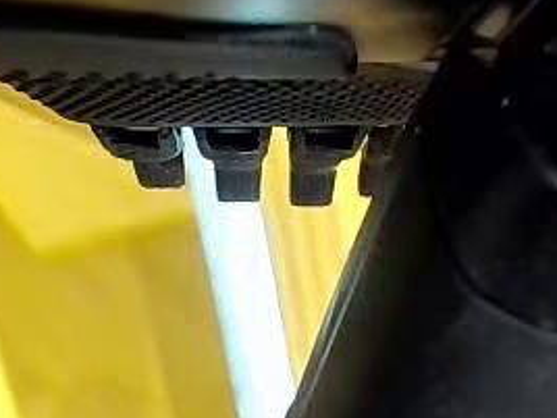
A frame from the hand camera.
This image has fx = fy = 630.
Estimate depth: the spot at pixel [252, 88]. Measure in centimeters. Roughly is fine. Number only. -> 8
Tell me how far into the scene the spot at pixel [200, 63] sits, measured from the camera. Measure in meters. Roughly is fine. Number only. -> 0.07
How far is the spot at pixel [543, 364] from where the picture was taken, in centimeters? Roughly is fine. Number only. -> 6
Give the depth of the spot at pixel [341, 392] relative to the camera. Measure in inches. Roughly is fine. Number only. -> 3
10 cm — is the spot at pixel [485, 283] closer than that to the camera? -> yes
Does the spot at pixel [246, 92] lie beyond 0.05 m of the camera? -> yes
